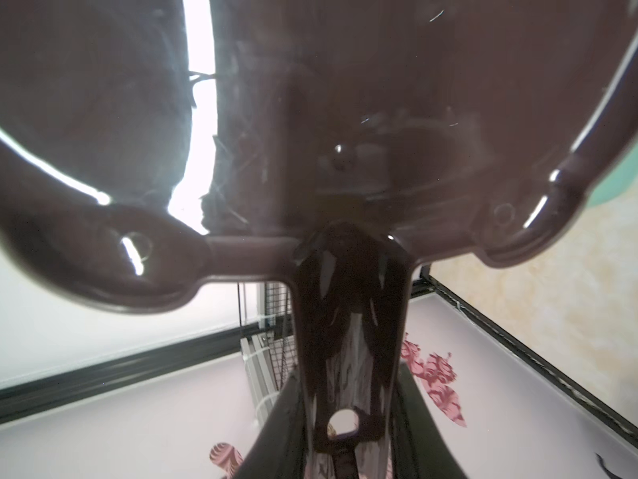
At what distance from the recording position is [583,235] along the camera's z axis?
36.4 centimetres

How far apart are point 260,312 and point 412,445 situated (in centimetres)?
47.2

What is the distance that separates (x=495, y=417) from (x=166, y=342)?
0.55 metres

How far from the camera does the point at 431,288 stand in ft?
2.23

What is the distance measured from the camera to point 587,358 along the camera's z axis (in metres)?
0.38

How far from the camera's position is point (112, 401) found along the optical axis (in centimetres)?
42.4

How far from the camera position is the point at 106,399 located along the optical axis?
0.43 meters

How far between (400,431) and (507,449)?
478 mm

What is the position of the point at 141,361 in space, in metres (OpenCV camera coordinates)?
(-0.272, 0.175, 0.450)

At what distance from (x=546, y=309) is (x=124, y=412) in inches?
26.28

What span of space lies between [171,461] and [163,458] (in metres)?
0.01

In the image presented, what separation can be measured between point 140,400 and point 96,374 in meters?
0.07

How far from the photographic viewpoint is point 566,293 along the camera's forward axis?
39.4cm

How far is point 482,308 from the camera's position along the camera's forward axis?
20.83 inches

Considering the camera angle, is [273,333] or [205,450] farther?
[273,333]

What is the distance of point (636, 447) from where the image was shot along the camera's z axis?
1.205 ft

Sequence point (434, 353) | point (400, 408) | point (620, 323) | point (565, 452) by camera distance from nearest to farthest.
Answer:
point (400, 408)
point (620, 323)
point (565, 452)
point (434, 353)

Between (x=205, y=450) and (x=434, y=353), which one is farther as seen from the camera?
(x=434, y=353)

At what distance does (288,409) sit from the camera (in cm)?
7.4

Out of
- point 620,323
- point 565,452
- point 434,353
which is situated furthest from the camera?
point 434,353

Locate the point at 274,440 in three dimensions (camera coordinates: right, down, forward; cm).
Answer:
(-1.0, 4.4, 6.5)

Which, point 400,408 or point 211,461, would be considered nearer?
point 400,408

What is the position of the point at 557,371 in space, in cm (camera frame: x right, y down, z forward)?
(41.7, 21.5, 43.6)
